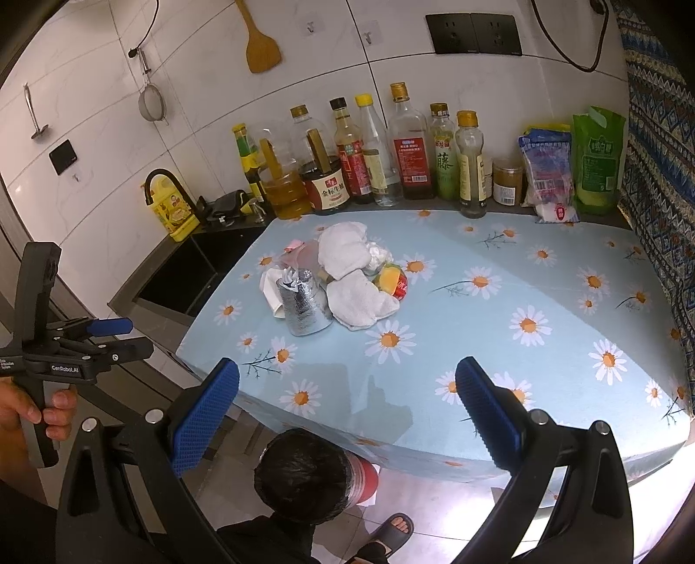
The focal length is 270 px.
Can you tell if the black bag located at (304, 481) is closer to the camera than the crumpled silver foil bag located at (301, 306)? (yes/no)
No.
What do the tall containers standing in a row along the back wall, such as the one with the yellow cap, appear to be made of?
The tall containers appear to be made of glass or clear plastic.
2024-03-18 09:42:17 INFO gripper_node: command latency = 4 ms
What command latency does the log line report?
The log line reports a command latency of 4 ms.
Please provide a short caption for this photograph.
Cluttered items on a daisy-patterned kitchen table
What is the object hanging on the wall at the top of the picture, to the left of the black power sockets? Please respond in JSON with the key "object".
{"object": "wooden spatula"}
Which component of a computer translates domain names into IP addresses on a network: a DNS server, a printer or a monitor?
A DNS server
